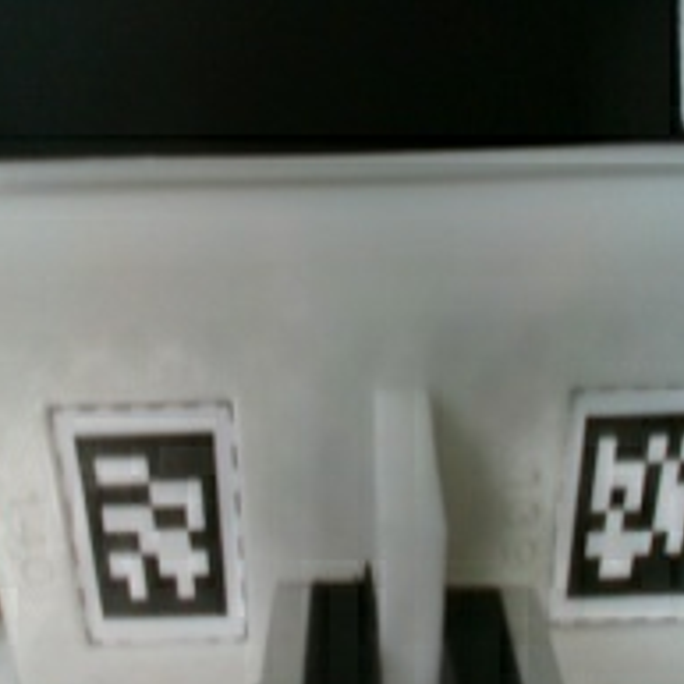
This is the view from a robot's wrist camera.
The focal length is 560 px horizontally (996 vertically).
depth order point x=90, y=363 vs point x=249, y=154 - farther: point x=249, y=154
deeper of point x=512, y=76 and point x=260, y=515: point x=512, y=76
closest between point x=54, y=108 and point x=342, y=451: point x=342, y=451
